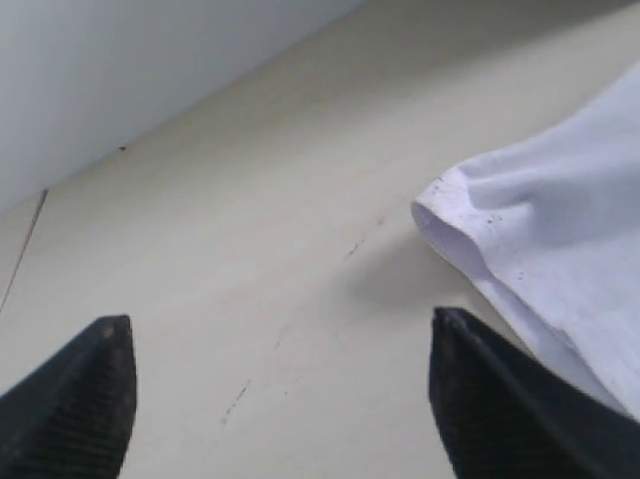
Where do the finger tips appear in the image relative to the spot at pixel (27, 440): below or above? above
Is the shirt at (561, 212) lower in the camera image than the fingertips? no
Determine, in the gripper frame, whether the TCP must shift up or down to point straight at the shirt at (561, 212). down
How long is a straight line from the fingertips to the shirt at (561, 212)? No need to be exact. ~25 cm
